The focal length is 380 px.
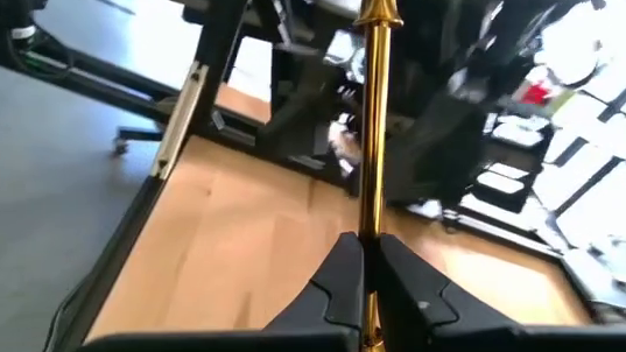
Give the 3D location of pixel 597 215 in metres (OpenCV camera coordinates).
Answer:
(2.866, 0.392, 3.583)

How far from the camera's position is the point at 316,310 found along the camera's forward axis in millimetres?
63

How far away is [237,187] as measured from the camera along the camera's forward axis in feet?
1.681

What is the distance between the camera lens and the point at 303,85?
0.229m

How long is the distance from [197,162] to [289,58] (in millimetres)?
318

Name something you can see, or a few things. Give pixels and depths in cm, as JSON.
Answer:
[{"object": "stem", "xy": [373, 148], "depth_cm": 9.8}]

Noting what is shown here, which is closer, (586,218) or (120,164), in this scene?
(120,164)

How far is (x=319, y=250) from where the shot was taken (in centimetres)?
48.5

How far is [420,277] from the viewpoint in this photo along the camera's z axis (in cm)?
7.4

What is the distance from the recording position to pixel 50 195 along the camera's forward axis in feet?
4.444

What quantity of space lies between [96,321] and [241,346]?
0.347 m

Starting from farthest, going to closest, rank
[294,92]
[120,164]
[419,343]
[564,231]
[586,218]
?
[586,218] → [564,231] → [120,164] → [294,92] → [419,343]

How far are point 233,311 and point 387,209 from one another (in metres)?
0.329

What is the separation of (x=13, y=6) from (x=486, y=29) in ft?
1.725

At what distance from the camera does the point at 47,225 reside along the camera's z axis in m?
1.266

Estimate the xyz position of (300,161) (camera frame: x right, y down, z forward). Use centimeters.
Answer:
(-1.9, -2.3, 59.0)

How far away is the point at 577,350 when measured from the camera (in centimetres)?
3.3

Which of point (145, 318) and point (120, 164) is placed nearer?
point (145, 318)
